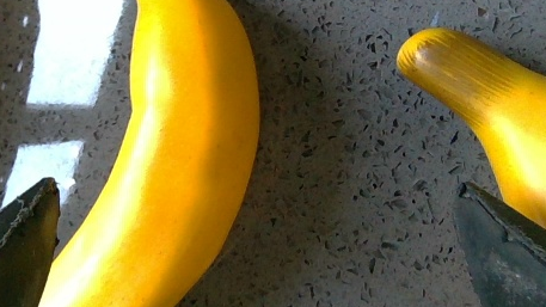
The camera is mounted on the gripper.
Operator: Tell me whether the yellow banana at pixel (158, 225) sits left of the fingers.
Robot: Yes
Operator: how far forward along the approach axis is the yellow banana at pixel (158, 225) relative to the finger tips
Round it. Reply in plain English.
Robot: For the fingertips to be even with the yellow banana at pixel (158, 225), the arm must advance 1 centimeter.
